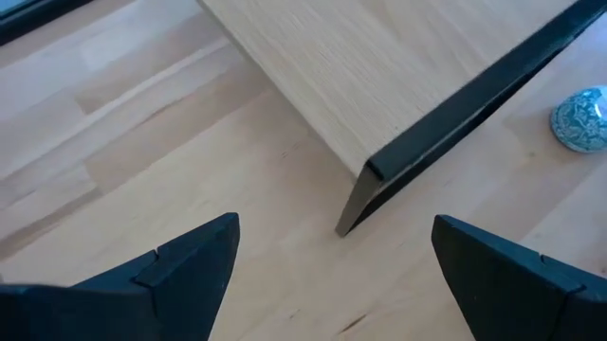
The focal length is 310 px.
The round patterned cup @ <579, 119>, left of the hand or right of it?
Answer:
Right for the round patterned cup @ <579, 119>.
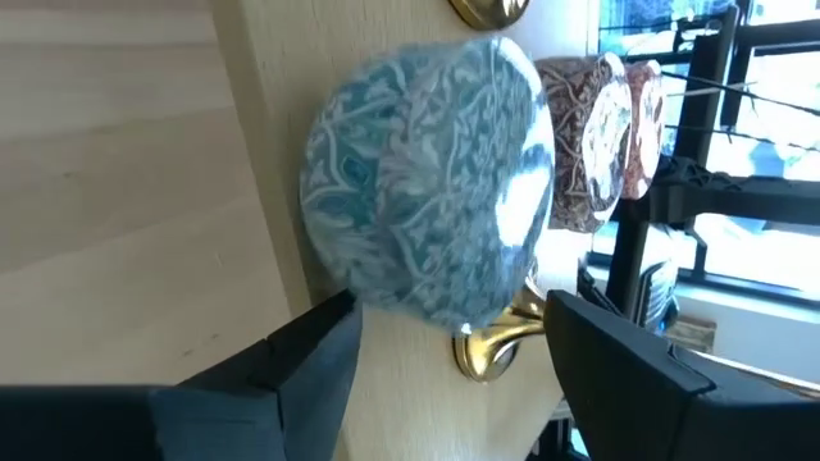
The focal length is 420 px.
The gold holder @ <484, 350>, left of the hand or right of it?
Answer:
Right for the gold holder @ <484, 350>.
